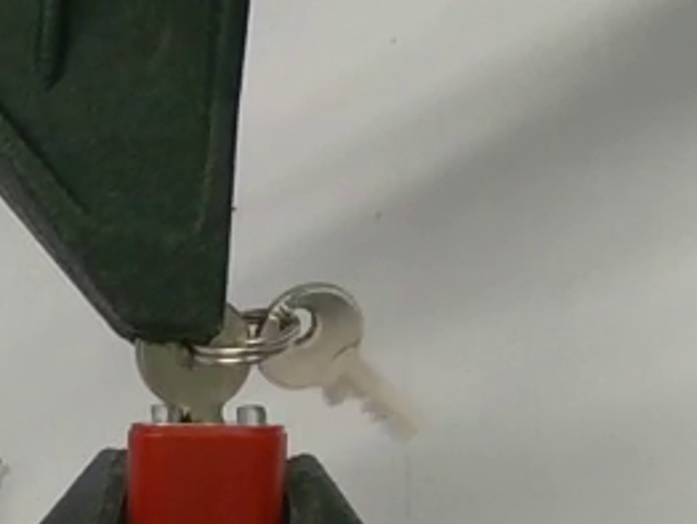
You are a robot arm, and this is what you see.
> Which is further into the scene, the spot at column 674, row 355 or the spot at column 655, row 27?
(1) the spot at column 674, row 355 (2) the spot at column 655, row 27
2
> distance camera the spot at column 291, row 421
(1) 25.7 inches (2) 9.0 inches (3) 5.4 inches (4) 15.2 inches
4
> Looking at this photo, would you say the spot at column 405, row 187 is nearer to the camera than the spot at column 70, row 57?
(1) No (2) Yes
1
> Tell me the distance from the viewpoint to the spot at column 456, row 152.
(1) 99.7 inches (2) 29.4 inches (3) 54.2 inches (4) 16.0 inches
4
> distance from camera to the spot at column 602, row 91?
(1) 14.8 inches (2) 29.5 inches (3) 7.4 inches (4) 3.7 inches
1
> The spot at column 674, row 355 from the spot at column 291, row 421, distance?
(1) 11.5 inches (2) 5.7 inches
2
